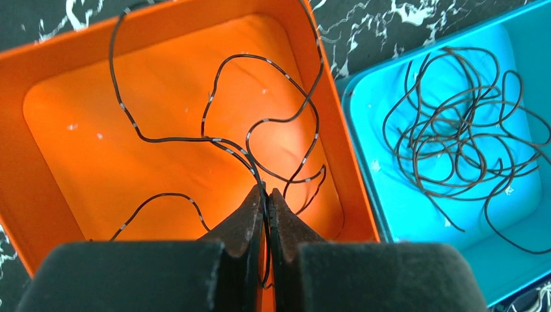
How far apart, point to point, are the surface at (249,31) and the surface at (42,167)? Tell me briefly. My estimate is 16.3 cm.
depth of the surface at (249,31)
Tell me briefly. I'd say 19.6 cm.
At what distance from the camera does the surface at (55,91) appear? Tell me briefly. Roughly 18.0 cm.
Give the 3D distance separating the surface at (87,128) and the surface at (88,142). Tell me briefly. approx 0.9 cm
How far into the scene is the surface at (162,171), counting from the camera? Tell me briefly. Somewhere near 19.9 cm.
Quick check: how far is the surface at (396,185) from the surface at (162,171)? Tell me briefly. About 18.5 cm, straight-line.
What distance separates the surface at (42,167) from the camera? Tell me briefly. It's 17.9 cm away.
How far back from the lens is the surface at (396,185)? Tell me briefly. That's 23.2 cm.
